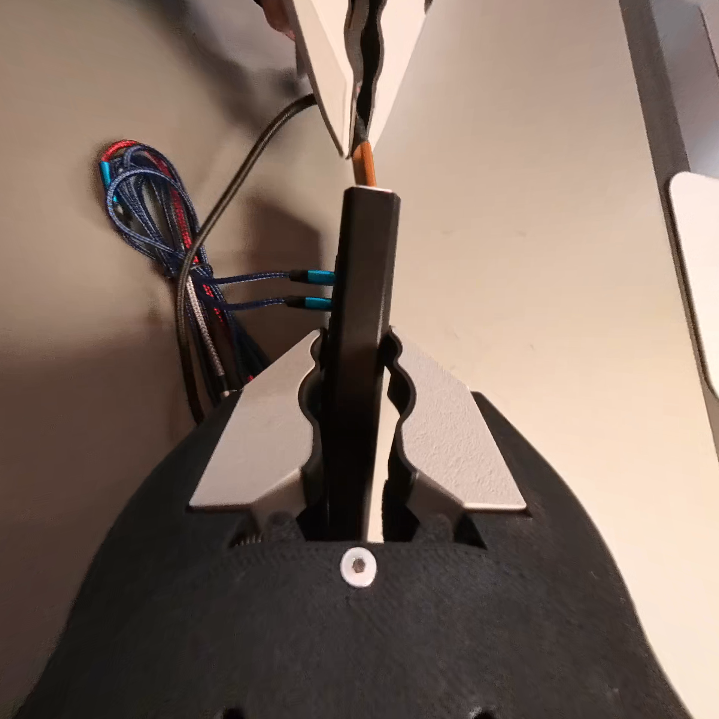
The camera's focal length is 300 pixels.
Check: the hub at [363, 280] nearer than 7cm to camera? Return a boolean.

False

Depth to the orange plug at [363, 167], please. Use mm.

140mm.

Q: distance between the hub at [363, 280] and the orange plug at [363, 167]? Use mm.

60mm.

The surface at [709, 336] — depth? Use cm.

25.3cm.

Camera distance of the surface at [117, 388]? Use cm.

15.9cm.

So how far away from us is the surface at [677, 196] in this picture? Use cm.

28.0cm.

